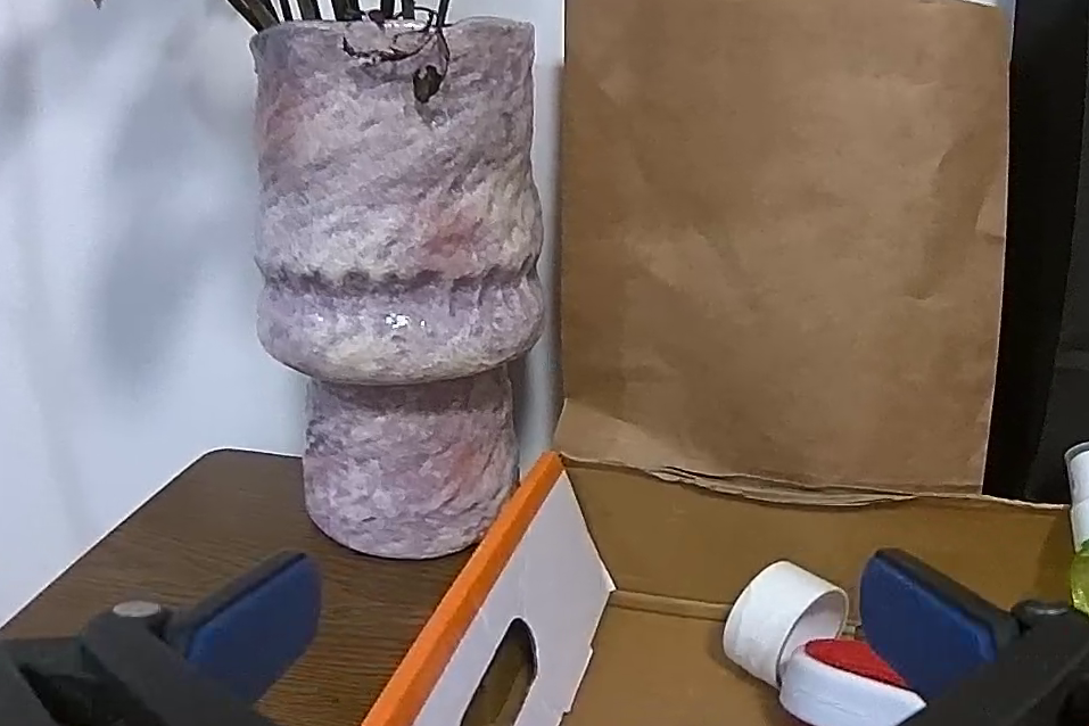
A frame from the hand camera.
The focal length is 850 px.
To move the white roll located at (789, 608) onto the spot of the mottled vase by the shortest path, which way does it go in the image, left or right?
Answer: left
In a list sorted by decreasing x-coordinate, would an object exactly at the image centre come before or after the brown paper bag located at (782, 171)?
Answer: after
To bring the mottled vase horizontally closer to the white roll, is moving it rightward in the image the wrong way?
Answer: no
